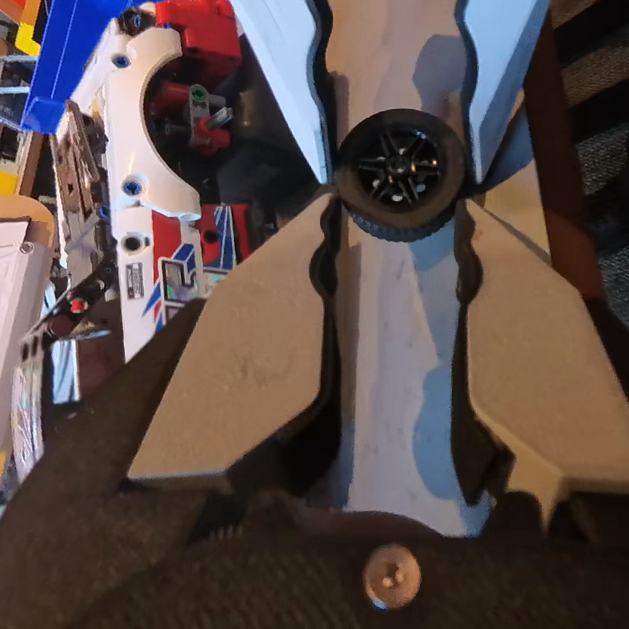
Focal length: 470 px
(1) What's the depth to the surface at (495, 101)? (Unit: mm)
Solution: 114 mm
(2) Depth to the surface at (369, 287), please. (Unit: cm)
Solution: 18.6 cm
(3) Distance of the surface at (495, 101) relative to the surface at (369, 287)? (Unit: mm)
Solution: 89 mm
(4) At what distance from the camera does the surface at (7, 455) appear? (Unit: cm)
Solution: 54.2 cm
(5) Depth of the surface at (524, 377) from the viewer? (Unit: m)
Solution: 0.074 m
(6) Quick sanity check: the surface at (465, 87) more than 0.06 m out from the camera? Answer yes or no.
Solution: Yes
